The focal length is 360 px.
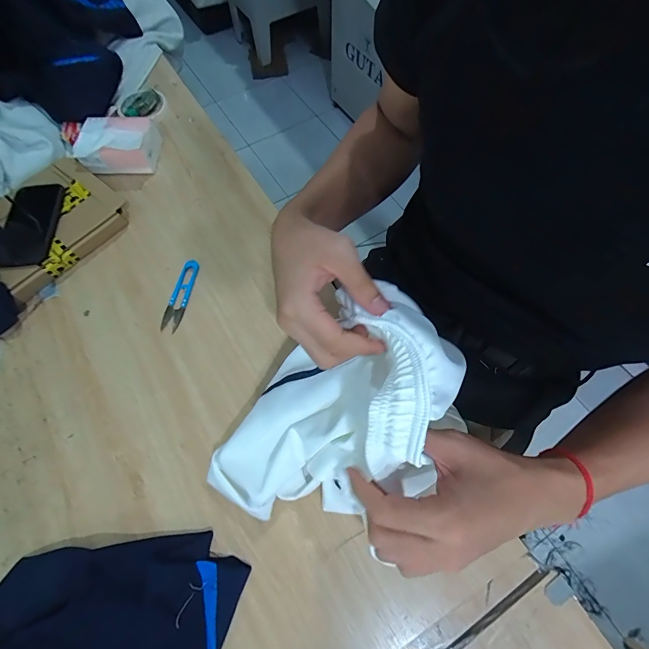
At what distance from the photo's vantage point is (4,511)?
435 millimetres

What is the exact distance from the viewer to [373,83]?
1538 mm

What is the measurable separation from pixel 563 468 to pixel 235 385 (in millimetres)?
378

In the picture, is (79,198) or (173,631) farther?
(79,198)

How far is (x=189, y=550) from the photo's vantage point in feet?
1.322

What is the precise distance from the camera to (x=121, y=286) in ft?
1.860

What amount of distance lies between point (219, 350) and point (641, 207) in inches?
19.78

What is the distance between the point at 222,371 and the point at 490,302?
355 millimetres

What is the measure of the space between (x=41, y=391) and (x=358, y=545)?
469mm

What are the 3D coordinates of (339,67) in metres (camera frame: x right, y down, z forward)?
(0.070, -1.213, 1.680)

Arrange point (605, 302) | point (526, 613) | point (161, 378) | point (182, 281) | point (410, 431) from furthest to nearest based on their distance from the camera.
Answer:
1. point (182, 281)
2. point (161, 378)
3. point (526, 613)
4. point (605, 302)
5. point (410, 431)

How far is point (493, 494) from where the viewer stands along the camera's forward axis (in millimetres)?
253

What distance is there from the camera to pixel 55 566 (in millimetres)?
387

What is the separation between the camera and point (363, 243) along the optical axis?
0.811m

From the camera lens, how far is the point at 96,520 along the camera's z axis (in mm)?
424

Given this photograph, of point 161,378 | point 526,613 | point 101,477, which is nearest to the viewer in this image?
point 526,613

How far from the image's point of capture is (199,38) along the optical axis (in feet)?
7.148

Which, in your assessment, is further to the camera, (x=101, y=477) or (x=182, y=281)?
(x=182, y=281)

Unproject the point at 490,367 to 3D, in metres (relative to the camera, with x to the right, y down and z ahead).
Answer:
(0.191, 0.050, 0.410)

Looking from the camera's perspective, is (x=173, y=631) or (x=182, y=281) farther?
(x=182, y=281)

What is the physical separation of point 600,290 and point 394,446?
0.837ft

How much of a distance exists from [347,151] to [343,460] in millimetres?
332

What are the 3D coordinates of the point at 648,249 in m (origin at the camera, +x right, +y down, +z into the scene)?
(0.292, -0.068, 0.321)
